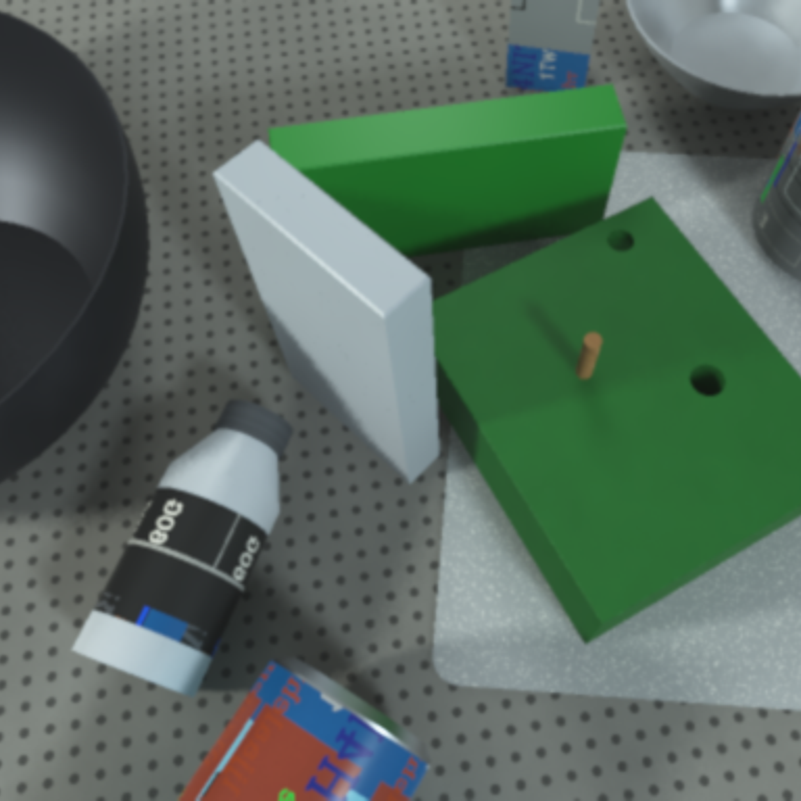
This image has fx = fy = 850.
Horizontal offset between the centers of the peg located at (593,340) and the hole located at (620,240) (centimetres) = 6.7
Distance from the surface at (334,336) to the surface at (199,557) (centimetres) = 9.7
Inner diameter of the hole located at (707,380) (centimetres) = 1.4
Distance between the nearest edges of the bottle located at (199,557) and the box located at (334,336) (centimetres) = 2.1
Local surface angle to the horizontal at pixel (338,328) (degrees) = 90
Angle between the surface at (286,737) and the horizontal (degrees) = 14
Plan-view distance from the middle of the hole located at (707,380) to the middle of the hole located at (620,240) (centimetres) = 7.3
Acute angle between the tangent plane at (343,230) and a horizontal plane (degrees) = 0
